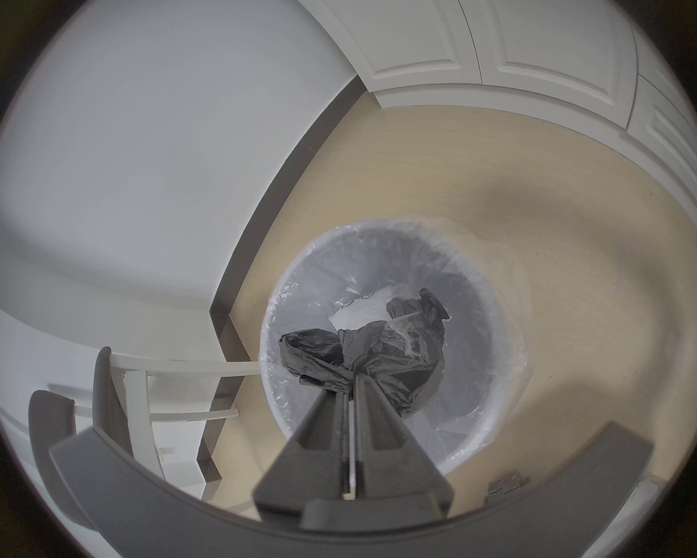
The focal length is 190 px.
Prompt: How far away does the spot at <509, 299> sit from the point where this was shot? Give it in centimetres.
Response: 26.6 centimetres

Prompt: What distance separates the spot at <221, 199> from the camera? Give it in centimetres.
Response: 54.4 centimetres

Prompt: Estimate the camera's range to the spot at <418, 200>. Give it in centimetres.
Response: 40.9 centimetres

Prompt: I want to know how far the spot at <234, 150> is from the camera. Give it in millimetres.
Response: 494 millimetres

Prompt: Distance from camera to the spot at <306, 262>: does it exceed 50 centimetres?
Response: No

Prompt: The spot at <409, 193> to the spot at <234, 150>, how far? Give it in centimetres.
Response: 58.4 centimetres

